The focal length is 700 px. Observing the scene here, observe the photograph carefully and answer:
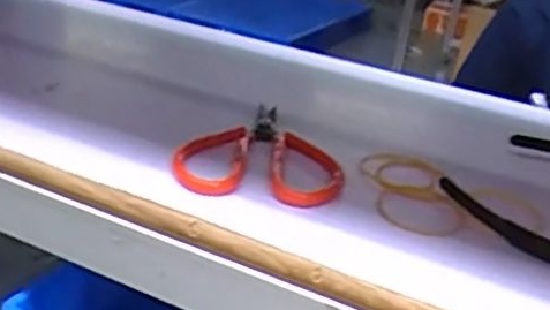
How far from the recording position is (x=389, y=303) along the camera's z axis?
1.019 ft

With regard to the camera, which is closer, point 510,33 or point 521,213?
point 521,213

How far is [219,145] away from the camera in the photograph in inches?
16.42

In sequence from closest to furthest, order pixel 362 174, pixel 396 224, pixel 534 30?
1. pixel 396 224
2. pixel 362 174
3. pixel 534 30

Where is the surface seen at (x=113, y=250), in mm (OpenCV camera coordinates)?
(-85, 51, 368)

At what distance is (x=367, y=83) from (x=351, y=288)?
230 millimetres

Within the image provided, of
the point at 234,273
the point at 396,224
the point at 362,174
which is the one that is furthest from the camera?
the point at 362,174

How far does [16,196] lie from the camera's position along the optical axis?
0.382 metres

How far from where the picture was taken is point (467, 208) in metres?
0.391

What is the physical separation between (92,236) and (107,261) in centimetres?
1.5

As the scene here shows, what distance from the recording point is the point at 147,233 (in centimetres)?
35.3

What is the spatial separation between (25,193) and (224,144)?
4.55 inches

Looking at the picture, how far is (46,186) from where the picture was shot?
37.5cm

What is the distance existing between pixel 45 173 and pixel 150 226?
6.6 cm

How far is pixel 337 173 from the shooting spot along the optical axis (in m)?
0.392

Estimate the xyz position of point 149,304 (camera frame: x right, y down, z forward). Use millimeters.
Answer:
(-89, 106, 492)

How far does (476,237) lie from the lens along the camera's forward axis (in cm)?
37.1

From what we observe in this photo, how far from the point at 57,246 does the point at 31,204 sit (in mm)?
27

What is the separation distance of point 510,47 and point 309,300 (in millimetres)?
792

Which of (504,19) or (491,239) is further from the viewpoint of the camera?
(504,19)

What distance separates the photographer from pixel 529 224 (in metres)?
0.385

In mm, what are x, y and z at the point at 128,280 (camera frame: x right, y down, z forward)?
(-78, 67, 371)
